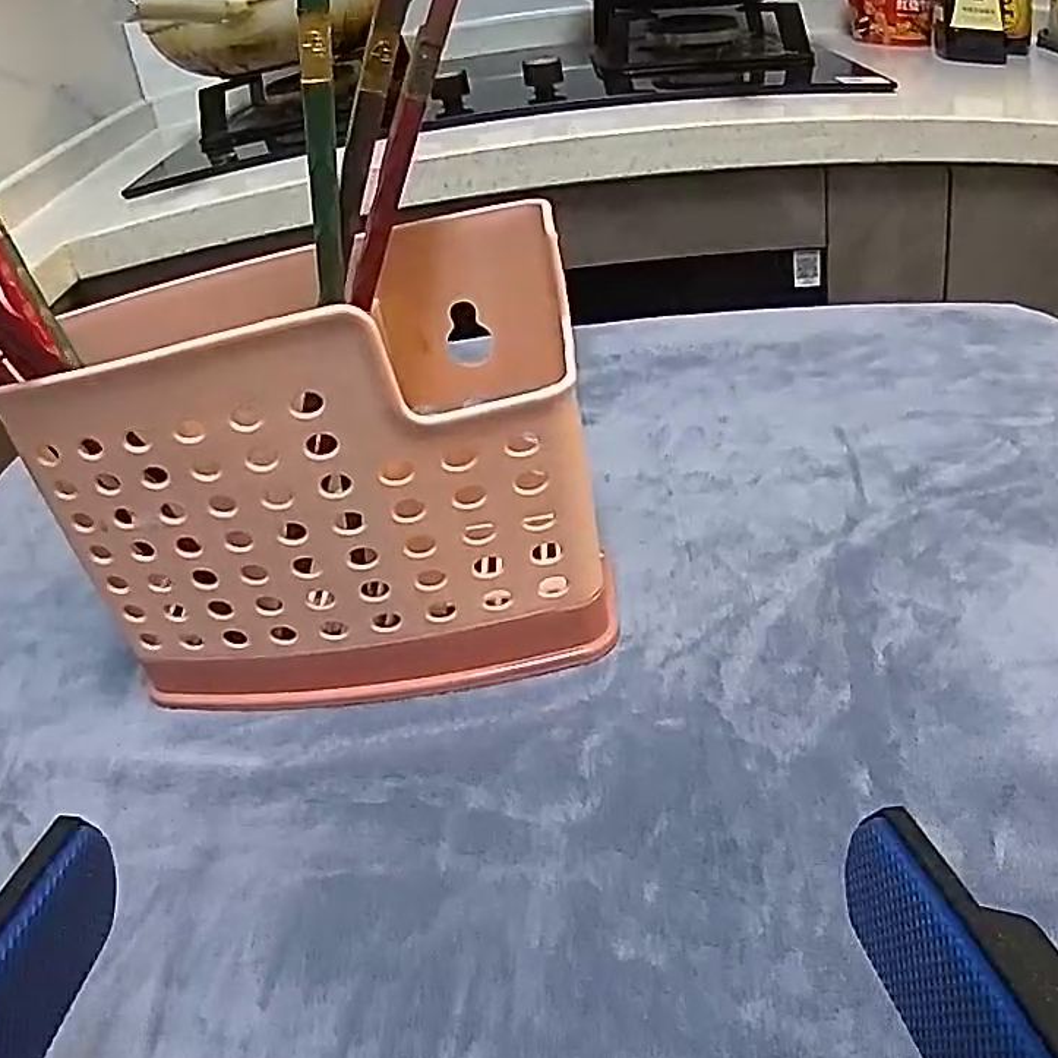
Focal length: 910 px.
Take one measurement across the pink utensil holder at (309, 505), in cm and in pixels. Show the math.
Real span ≈ 15.9 cm
Edges: (259, 259), (346, 701)
Span in the image = √((346 - 259)² + (701 - 259)²) = 450 px
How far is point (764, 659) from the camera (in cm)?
29.8
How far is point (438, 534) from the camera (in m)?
0.282
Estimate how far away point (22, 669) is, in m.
0.375
